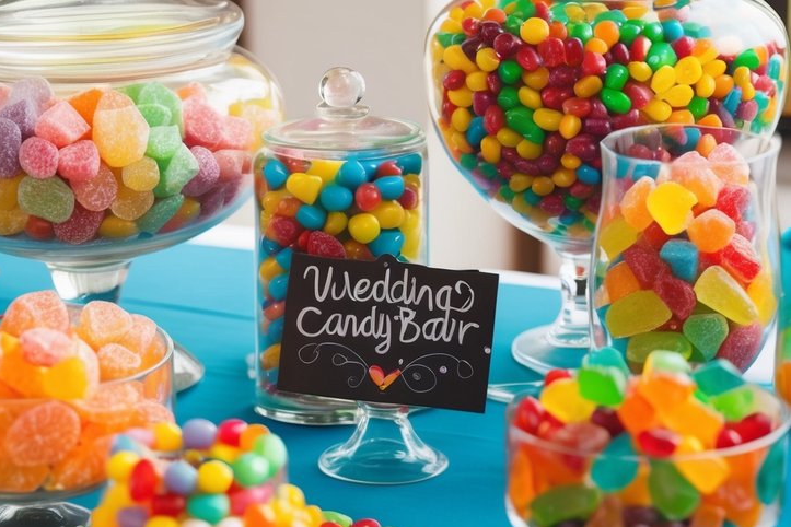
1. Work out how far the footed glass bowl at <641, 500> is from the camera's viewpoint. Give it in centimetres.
About 116.0 centimeters
